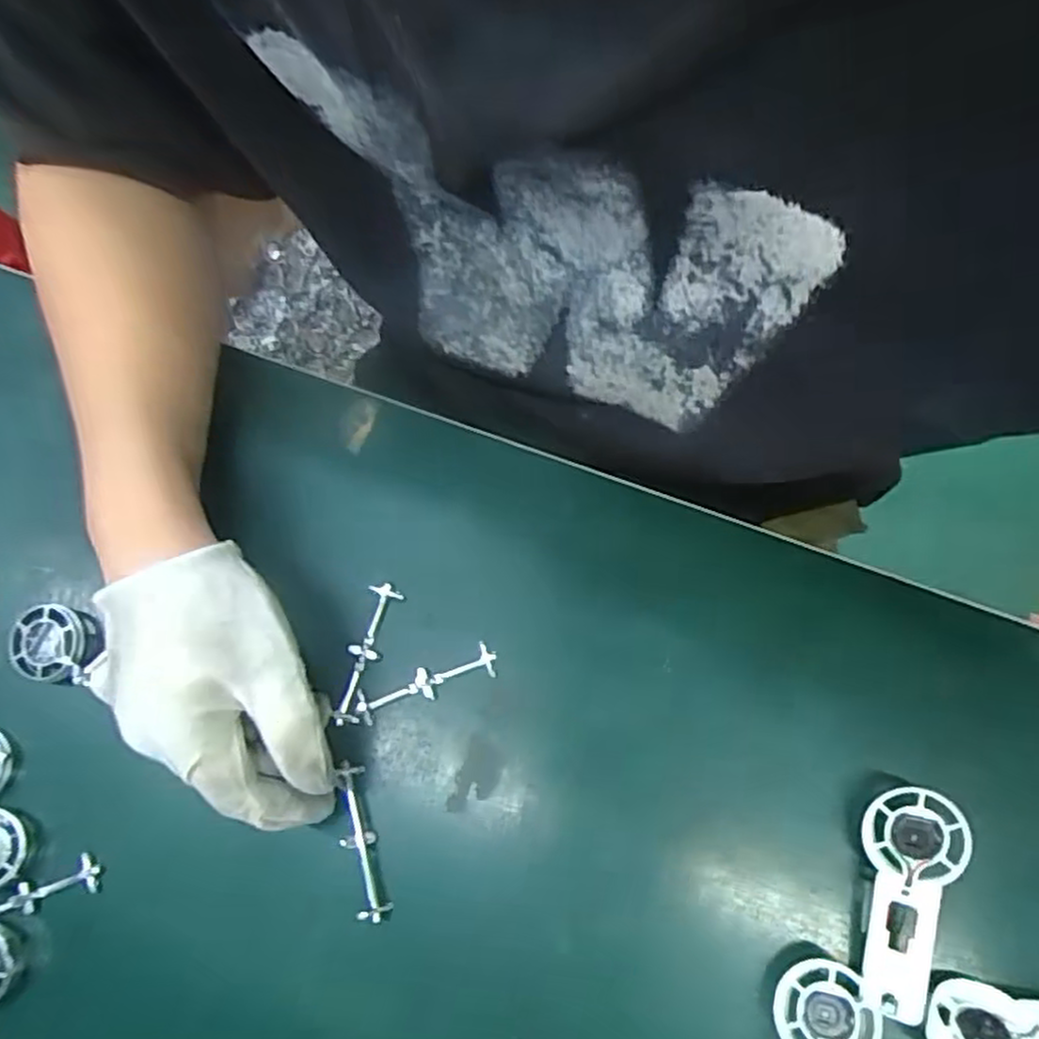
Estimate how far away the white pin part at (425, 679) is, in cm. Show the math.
Edges: (354, 711), (496, 656)
Physical span ≈ 7.4 cm
Span in the image = √((496 - 354)² + (711 - 656)²) = 152 px
Focal length ≈ 750 px
Depth = focal length · physical span / span in the image = 750 · 7.4 / 152 = 36.5 cm
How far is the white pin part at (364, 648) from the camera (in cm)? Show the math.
Edges: (390, 582), (339, 727)
Physical span ≈ 7.5 cm
Span in the image = √((390 - 339)² + (727 - 582)²) = 154 px
Depth = focal length · physical span / span in the image = 750 · 7.5 / 154 = 36.5 cm
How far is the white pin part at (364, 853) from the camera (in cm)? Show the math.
Edges: (343, 764), (377, 925)
Physical span ≈ 7.6 cm
Span in the image = √((377 - 343)² + (925 - 764)²) = 165 px
Depth = focal length · physical span / span in the image = 750 · 7.6 / 165 = 34.5 cm
